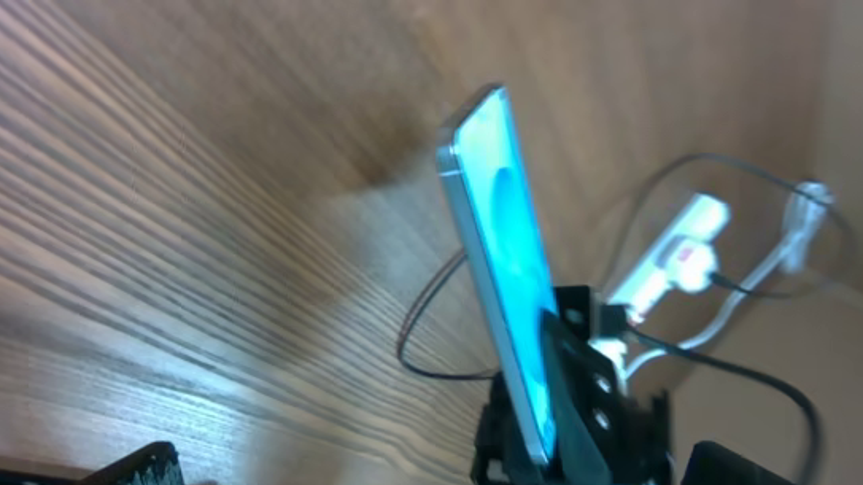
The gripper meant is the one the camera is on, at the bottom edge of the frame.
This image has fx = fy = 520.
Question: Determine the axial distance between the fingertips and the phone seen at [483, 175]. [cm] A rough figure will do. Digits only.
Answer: 10

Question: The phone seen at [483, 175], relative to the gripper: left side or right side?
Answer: right

